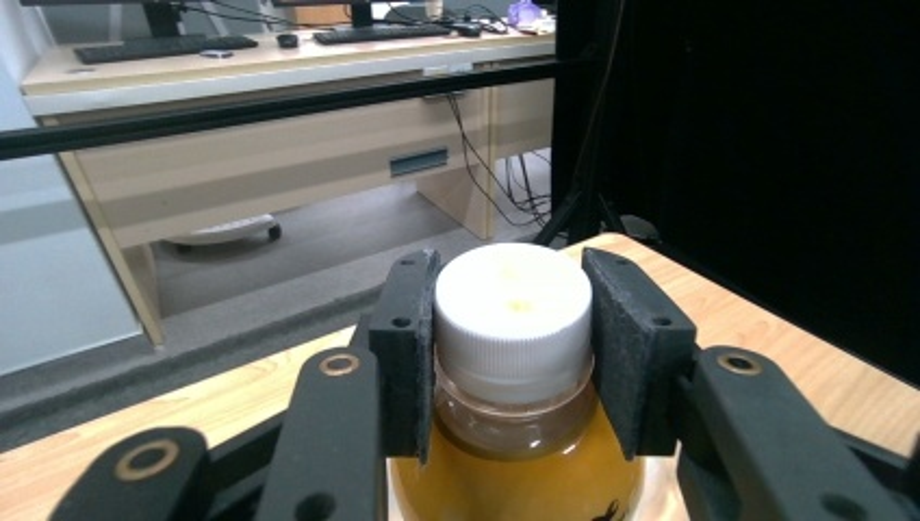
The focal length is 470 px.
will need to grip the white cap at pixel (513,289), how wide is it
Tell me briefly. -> Around 0.027 m across.
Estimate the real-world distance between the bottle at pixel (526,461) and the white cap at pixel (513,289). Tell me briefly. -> Approximately 0.031 m.
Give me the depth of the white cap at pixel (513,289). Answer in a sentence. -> The depth is 0.090 m.
